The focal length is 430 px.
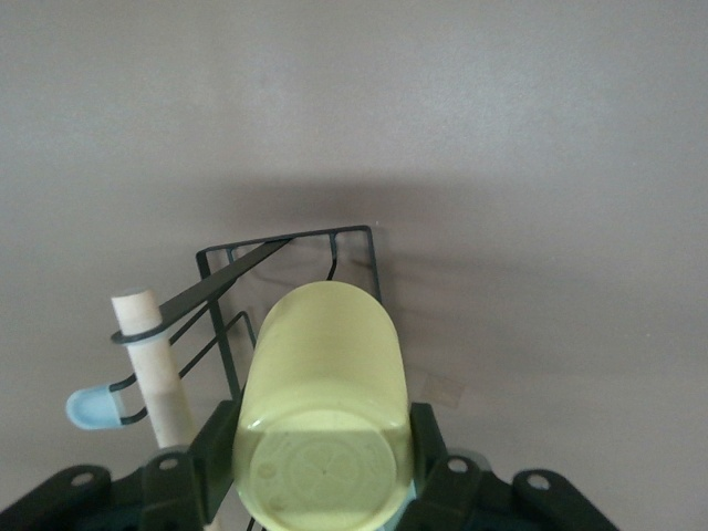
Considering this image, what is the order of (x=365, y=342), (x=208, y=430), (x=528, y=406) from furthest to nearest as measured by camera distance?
(x=528, y=406) → (x=365, y=342) → (x=208, y=430)

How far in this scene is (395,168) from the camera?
11.47 inches

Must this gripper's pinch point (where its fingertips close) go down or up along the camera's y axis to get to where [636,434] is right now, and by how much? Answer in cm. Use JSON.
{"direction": "down", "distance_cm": 6.4}

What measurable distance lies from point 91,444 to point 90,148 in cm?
26.4

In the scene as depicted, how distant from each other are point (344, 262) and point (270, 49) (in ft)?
0.501

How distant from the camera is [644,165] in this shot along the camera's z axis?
0.884 feet

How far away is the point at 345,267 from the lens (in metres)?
0.313

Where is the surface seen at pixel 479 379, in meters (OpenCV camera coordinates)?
(0.092, 0.085, 0.321)

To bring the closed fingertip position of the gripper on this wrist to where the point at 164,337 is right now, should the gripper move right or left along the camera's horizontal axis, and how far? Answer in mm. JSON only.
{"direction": "left", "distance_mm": 58}

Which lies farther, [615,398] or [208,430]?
[615,398]

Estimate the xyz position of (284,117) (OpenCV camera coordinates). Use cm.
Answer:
(-4.9, -10.3, 29.3)

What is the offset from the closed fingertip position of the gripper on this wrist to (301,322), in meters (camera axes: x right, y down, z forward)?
(-0.011, -0.038, 0.006)

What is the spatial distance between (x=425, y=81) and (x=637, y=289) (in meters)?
0.200

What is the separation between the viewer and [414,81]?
27.6 centimetres

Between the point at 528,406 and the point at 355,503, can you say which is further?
the point at 528,406

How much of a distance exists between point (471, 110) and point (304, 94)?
0.364 ft

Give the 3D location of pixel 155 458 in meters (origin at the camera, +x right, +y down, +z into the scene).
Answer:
(-0.053, 0.051, 0.112)

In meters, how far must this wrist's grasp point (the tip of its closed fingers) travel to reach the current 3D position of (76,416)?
0.116

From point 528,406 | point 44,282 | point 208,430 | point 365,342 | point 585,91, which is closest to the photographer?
point 208,430

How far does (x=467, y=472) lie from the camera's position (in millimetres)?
110

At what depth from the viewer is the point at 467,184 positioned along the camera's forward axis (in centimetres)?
28.7

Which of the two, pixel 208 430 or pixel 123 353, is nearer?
pixel 208 430

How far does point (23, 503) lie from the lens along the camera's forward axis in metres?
0.095

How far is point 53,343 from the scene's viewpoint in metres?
0.367

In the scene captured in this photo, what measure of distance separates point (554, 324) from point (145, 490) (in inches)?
10.94

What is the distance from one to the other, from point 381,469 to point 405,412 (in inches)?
0.75

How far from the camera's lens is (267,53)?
284 millimetres
